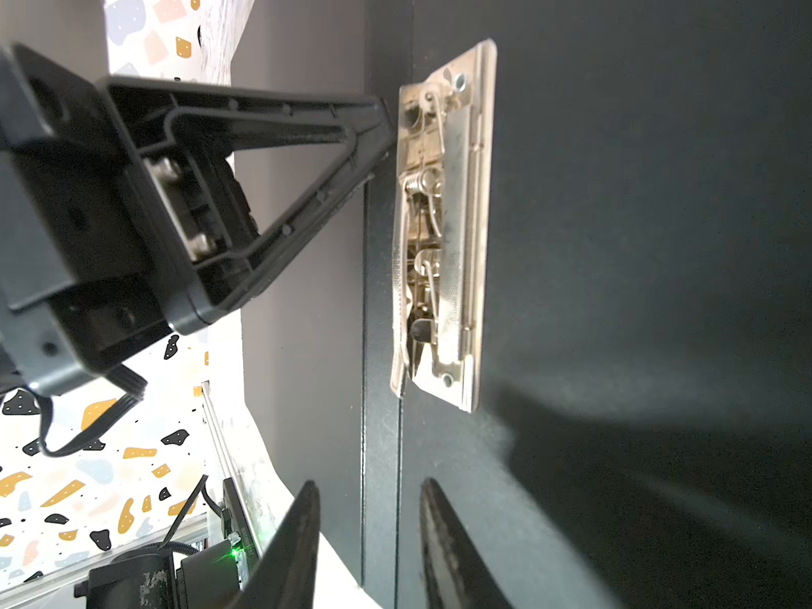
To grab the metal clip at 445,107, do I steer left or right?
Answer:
right
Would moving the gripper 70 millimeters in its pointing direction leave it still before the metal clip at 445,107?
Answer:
No
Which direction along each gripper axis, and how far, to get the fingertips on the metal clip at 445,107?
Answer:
23 millimeters right; 90 millimeters up; 47 millimeters forward
